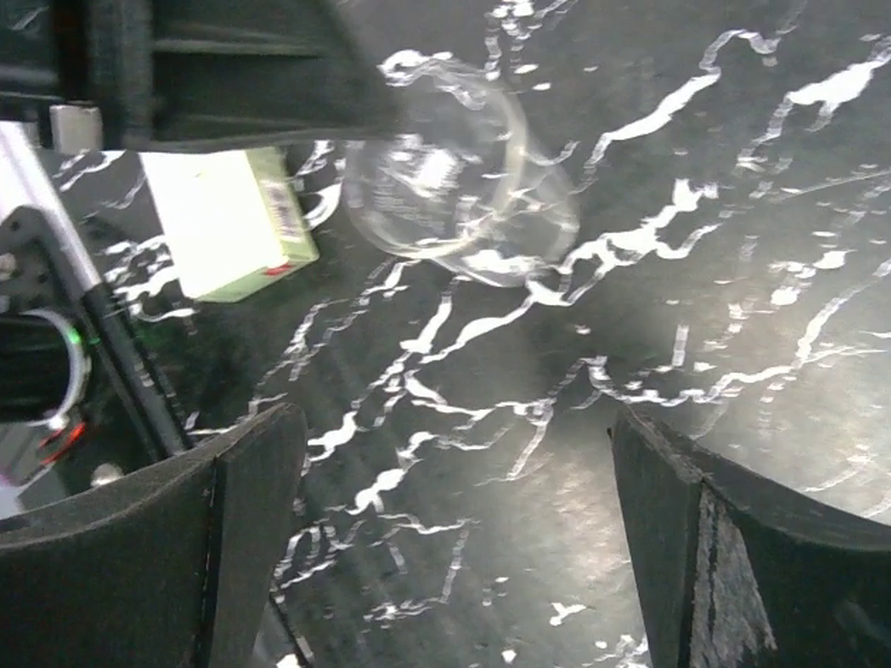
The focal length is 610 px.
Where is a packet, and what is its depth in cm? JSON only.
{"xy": [240, 212], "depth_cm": 28.6}
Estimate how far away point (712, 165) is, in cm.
25.4
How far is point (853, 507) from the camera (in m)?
0.237
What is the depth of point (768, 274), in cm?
24.7
